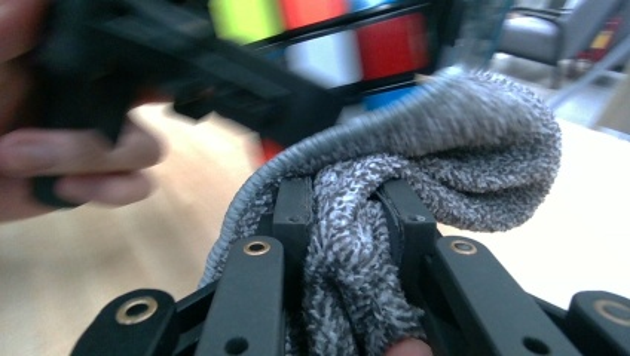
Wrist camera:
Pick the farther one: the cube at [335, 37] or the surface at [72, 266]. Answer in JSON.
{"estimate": "surface at [72, 266]"}
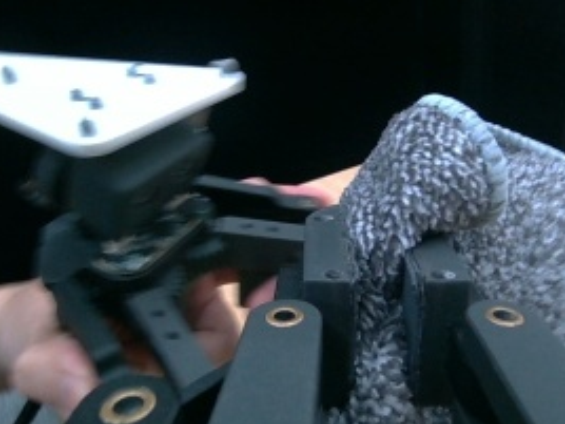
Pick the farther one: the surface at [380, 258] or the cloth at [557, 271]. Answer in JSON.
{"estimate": "cloth at [557, 271]"}
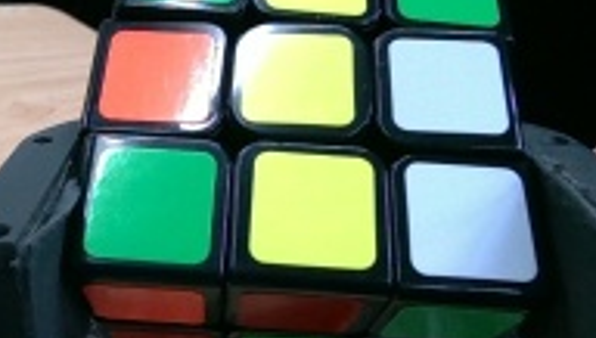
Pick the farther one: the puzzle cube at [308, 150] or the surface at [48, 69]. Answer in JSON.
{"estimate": "surface at [48, 69]"}
